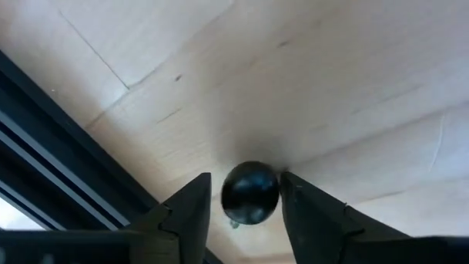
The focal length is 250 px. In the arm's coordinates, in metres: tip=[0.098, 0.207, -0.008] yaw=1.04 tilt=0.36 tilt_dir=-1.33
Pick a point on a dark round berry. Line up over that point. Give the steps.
Dark round berry: pixel (249, 194)
Spot straight below the gripper: (247, 184)
Offset right in the picture: about 0.002 m
Offset up in the picture: about 0.012 m, ignoring height (the point only appears below the landing spot because of the viewpoint)
Picture right, in the arm's axes = (cos(yaw), sin(yaw)) = (cos(1.04), sin(1.04)) = (0.506, 0.862)
Picture up, in the arm's axes = (-sin(yaw), cos(yaw)) = (-0.862, 0.506)
Move = offset right * picture right + offset up * picture up = 0.002 * (0.506, 0.862) + 0.012 * (-0.862, 0.506) = (-0.009, 0.008) m
New position = tip + move = (0.098, 0.207) + (-0.009, 0.008) = (0.089, 0.215) m
Distance to move = sqrt((-0.009)^2 + 0.008^2) = 0.012 m
Lined up to begin with (within 0.02 m)? 0.012 < 0.02, so yes
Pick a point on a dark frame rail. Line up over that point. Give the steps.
Dark frame rail: pixel (46, 155)
Spot straight below the gripper: (247, 184)
Offset right in the picture: about -0.085 m
Offset up in the picture: about 0.014 m
Picture right, in the arm's axes = (cos(yaw), sin(yaw)) = (cos(1.04), sin(1.04)) = (0.506, 0.862)
Picture up, in the arm's axes = (-sin(yaw), cos(yaw)) = (-0.862, 0.506)
Move = offset right * picture right + offset up * picture up = -0.085 * (0.506, 0.862) + 0.014 * (-0.862, 0.506) = (-0.055, -0.066) m
New position = tip + move = (0.098, 0.207) + (-0.055, -0.066) = (0.043, 0.141) m
Distance to move = sqrt((-0.055)^2 + (-0.066)^2) = 0.086 m
Lined up to begin with (within 0.02 m)? 0.086 >= 0.02, so no
